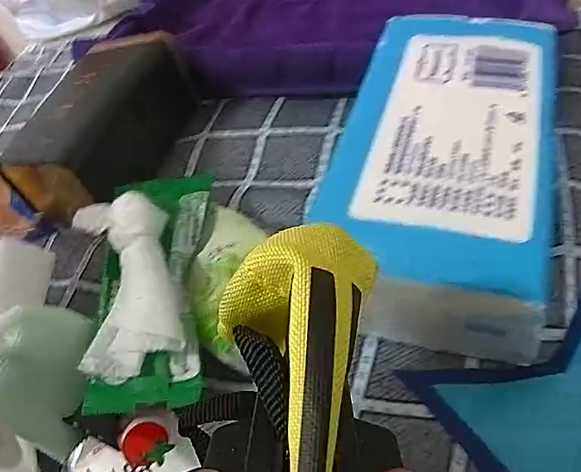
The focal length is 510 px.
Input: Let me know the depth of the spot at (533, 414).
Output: 16.6 cm
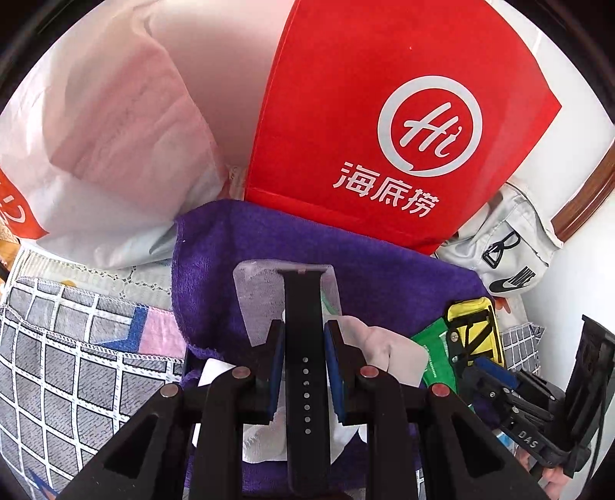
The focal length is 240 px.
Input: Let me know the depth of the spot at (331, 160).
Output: 15.7 cm
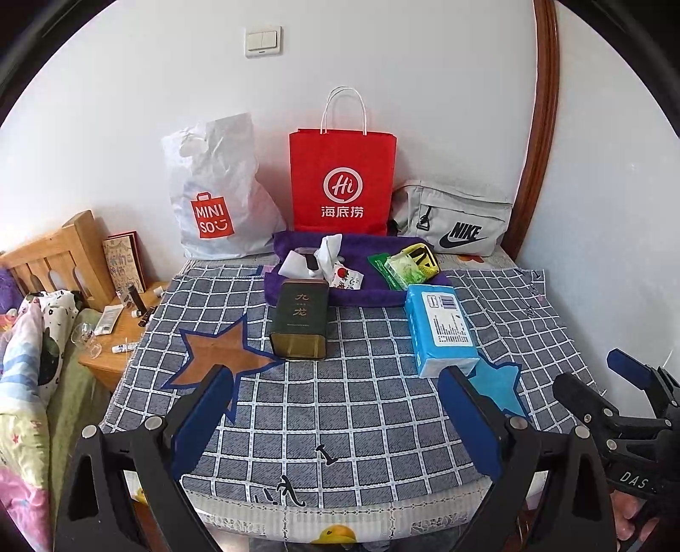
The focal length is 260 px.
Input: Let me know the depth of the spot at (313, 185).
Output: 53.6 cm
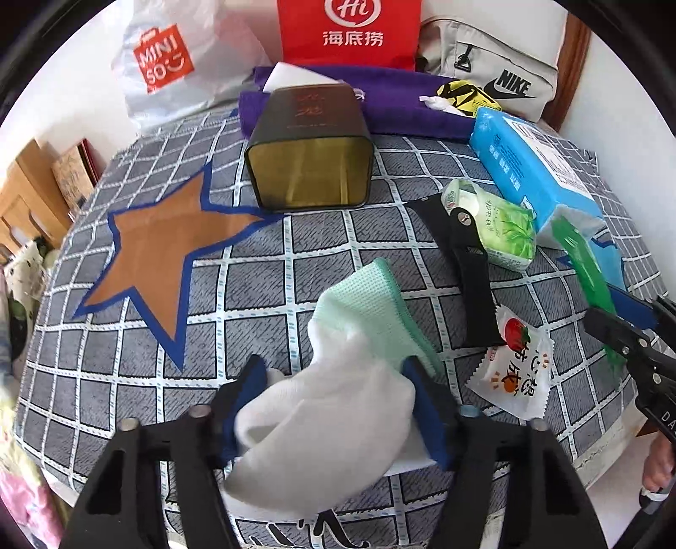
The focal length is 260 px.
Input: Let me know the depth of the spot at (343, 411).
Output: 8.5 cm
